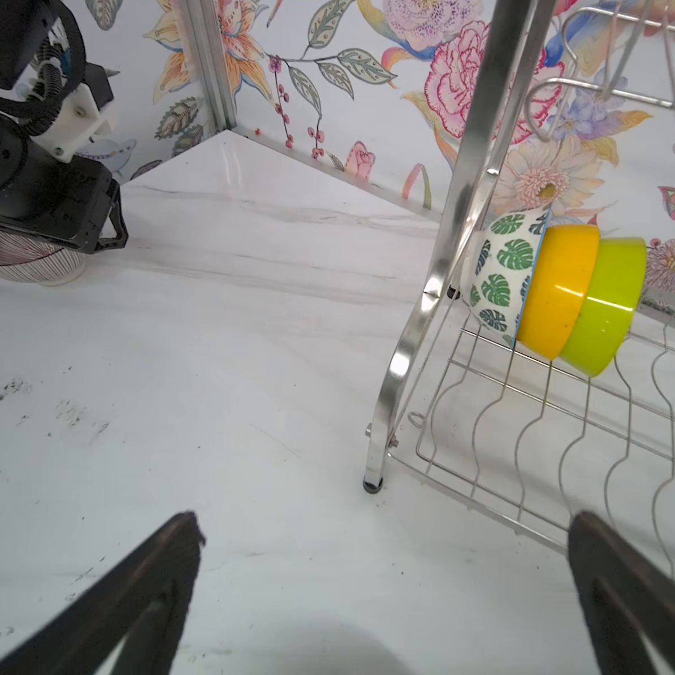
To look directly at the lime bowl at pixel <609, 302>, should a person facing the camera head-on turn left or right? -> Left
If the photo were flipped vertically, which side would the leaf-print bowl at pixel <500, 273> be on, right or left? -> Right
